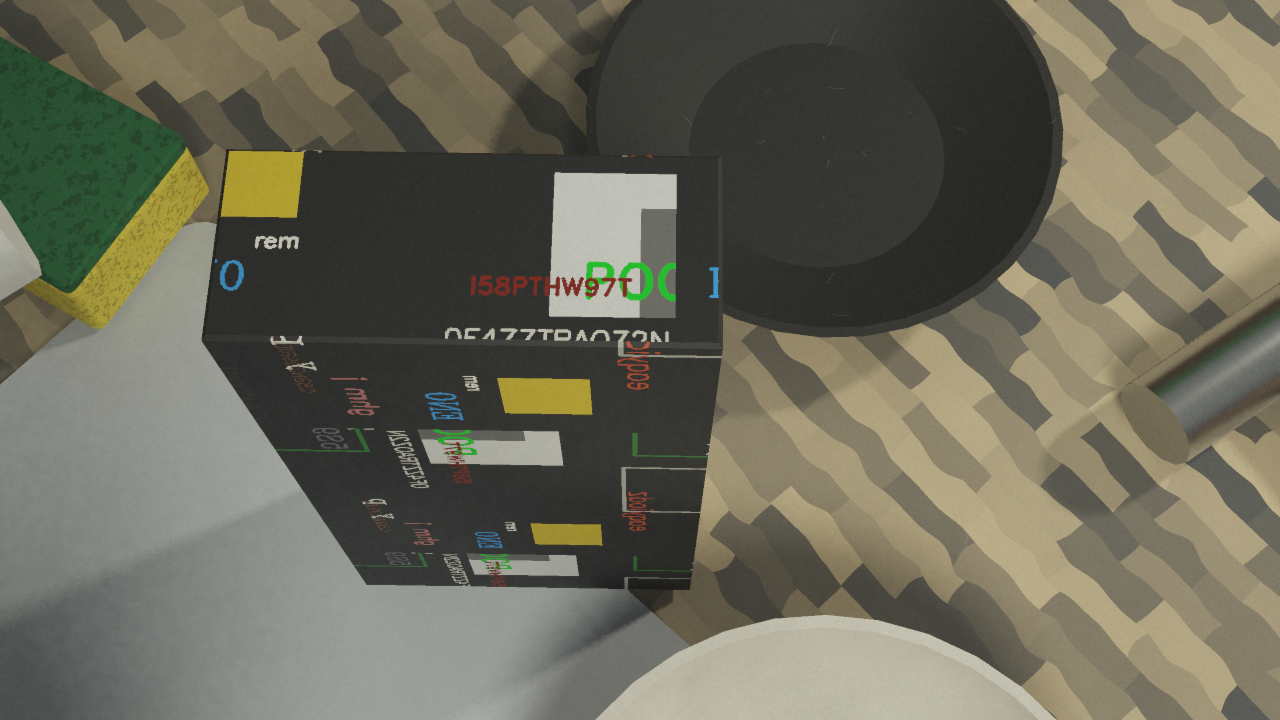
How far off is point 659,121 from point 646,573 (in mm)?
145

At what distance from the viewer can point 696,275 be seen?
0.885 ft

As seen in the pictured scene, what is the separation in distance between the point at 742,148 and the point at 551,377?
0.217m

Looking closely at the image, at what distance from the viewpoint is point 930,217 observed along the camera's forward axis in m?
0.471

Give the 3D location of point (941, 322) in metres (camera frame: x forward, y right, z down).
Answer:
(0.463, 0.090, -0.011)

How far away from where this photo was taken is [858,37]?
49.3 centimetres

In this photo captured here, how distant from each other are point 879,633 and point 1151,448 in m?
0.122

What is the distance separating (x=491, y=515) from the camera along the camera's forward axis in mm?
363

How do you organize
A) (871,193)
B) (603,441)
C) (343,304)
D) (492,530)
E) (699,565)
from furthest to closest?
(871,193)
(699,565)
(492,530)
(603,441)
(343,304)

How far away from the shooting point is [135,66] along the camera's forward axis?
0.495 metres

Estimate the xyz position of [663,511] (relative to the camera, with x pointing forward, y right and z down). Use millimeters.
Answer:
(358, 5, 35)

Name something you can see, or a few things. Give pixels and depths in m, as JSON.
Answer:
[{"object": "plate", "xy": [843, 146], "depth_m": 0.480}]

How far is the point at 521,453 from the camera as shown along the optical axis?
32.0 centimetres

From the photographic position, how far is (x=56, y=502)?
439 mm

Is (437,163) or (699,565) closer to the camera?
(437,163)

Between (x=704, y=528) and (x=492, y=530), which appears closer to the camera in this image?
(x=492, y=530)

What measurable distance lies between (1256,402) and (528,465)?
221mm

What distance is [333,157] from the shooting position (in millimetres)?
278
